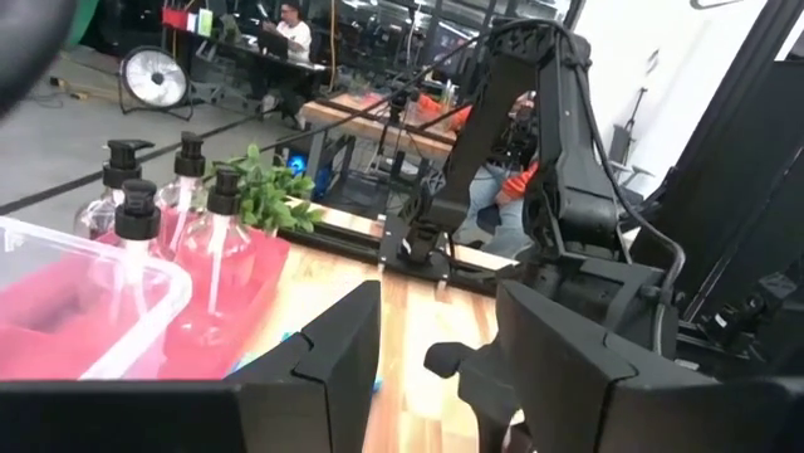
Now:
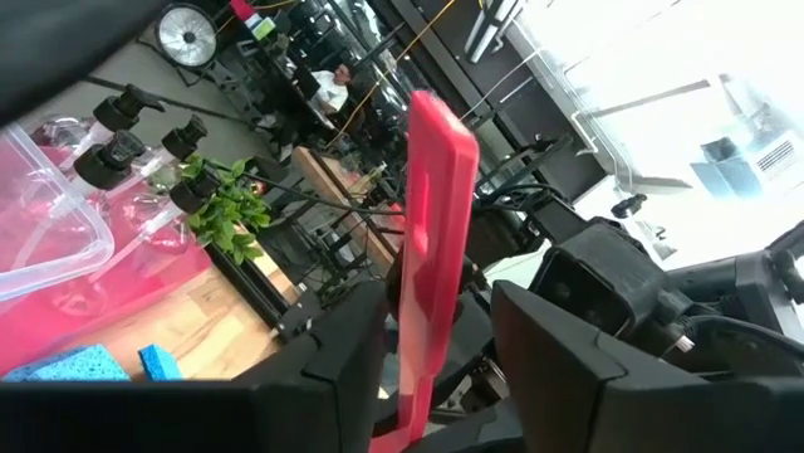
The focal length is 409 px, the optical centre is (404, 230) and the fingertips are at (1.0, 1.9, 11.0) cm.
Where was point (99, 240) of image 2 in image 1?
[174, 279]
